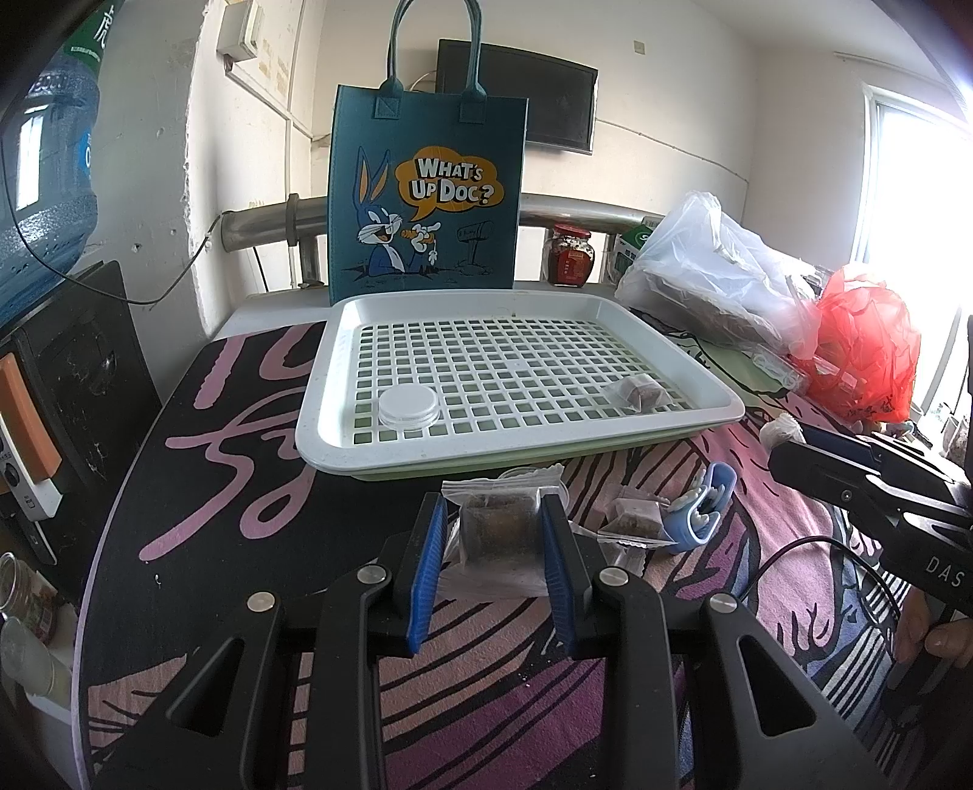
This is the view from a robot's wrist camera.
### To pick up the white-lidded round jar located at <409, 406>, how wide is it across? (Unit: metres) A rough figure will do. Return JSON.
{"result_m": 0.04}

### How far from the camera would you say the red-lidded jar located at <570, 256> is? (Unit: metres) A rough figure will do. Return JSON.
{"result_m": 0.56}

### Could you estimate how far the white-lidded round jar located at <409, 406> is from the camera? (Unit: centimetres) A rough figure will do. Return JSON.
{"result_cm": 23}

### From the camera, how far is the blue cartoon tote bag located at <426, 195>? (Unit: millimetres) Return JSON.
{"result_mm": 422}

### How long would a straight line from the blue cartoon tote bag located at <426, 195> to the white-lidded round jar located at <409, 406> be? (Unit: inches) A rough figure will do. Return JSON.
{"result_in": 13}

